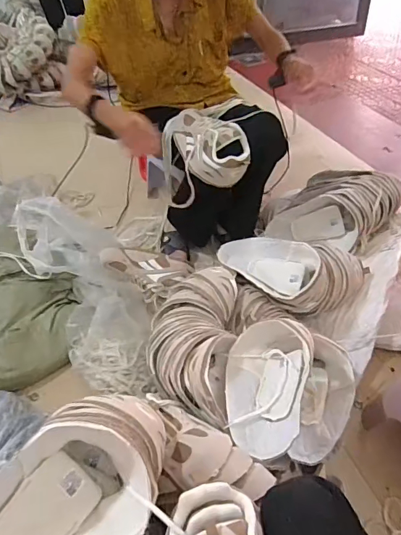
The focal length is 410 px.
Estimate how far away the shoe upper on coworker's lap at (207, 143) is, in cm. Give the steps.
Edge pixels: (166, 126), (248, 167)
Physical size ≈ 23.1 cm
Size in pixels = √((248 - 166)² + (167 - 126)²) = 92 px
Depth = focal length · physical size / size in pixels = 410 · 23.1 / 92 = 102.9 cm
